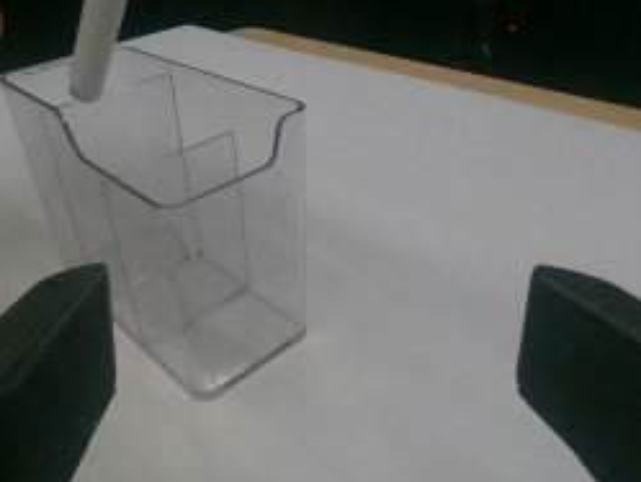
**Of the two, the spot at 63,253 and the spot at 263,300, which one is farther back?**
When the spot at 63,253 and the spot at 263,300 are compared by camera distance, the farther is the spot at 63,253.

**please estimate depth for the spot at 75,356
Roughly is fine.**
The range from the camera to the spot at 75,356 is 76 mm.

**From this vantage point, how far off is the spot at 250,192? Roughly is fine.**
In camera coordinates, the spot at 250,192 has a depth of 179 mm.

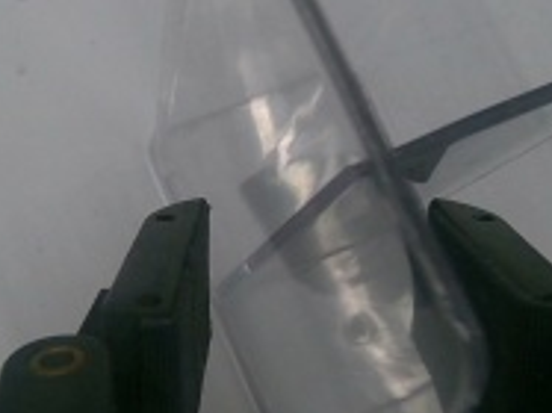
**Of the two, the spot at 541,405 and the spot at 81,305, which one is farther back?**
When the spot at 541,405 and the spot at 81,305 are compared by camera distance, the farther is the spot at 81,305.

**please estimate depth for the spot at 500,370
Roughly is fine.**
The range from the camera to the spot at 500,370 is 74 mm.

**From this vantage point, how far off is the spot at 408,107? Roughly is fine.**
In camera coordinates, the spot at 408,107 has a depth of 178 mm.

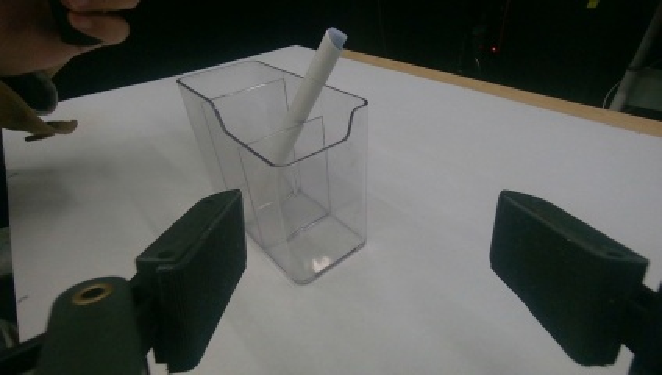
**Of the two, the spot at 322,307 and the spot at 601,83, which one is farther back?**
When the spot at 322,307 and the spot at 601,83 are compared by camera distance, the farther is the spot at 601,83.

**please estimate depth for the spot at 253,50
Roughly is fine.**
The range from the camera to the spot at 253,50 is 797 mm.

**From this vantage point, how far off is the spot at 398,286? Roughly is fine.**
In camera coordinates, the spot at 398,286 has a depth of 203 mm.

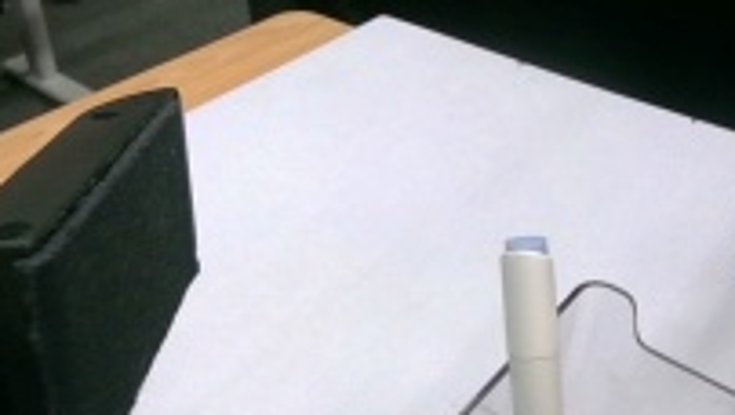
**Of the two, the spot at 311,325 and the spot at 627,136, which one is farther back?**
When the spot at 311,325 and the spot at 627,136 are compared by camera distance, the farther is the spot at 627,136.

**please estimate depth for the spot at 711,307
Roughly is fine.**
The range from the camera to the spot at 711,307 is 354 mm.

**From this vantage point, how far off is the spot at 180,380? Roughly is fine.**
In camera coordinates, the spot at 180,380 has a depth of 329 mm.

